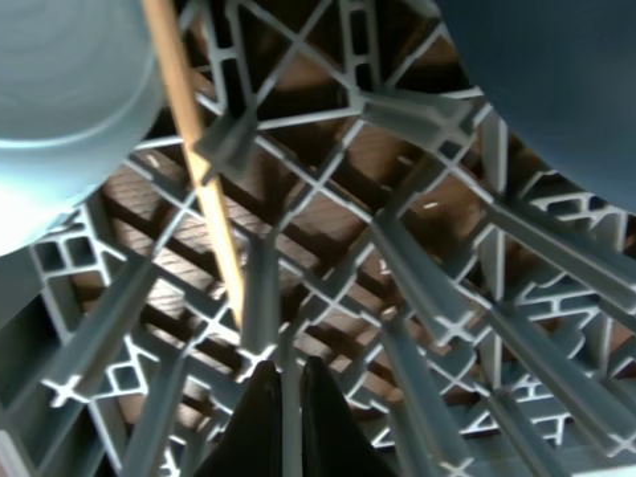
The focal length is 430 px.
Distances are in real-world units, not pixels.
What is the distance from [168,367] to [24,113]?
0.149m

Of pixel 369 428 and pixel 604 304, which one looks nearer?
pixel 604 304

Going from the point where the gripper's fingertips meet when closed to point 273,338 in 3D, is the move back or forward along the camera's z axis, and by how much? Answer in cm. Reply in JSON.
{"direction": "forward", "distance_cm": 2.2}

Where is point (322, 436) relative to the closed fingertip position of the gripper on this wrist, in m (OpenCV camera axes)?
(0.006, -0.004, -0.028)

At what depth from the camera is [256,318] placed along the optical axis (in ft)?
0.414

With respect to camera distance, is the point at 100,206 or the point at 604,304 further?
the point at 604,304

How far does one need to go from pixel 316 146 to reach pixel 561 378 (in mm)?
129

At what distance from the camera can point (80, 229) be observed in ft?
0.567

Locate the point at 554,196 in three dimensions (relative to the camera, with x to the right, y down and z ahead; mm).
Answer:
(100, -18, 187)

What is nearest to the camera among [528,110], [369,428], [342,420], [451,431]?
[342,420]

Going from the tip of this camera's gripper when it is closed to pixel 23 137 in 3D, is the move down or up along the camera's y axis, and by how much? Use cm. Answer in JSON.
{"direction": "up", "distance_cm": 5.3}

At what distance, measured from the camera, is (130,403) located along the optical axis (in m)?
0.215

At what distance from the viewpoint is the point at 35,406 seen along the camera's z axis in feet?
0.558

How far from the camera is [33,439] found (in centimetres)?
16.6

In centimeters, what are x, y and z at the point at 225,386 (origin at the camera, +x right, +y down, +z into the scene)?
(-4.6, 7.3, 21.2)

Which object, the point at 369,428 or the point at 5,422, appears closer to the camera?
the point at 5,422

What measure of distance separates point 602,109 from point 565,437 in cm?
21.4

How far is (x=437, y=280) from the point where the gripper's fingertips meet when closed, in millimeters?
62

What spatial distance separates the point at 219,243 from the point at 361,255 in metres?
0.072

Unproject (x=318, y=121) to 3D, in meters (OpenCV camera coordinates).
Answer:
(0.000, -0.048, 0.175)

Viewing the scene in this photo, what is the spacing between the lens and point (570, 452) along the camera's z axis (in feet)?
0.803

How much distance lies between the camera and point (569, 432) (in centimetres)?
24.8

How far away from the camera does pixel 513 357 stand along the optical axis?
226 millimetres

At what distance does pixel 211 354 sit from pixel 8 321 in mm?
91

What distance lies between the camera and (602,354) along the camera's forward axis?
0.731 ft

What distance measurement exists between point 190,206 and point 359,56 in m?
0.087

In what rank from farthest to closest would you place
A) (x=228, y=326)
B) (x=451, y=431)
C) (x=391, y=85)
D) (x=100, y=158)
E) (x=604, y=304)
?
(x=604, y=304) → (x=228, y=326) → (x=391, y=85) → (x=451, y=431) → (x=100, y=158)
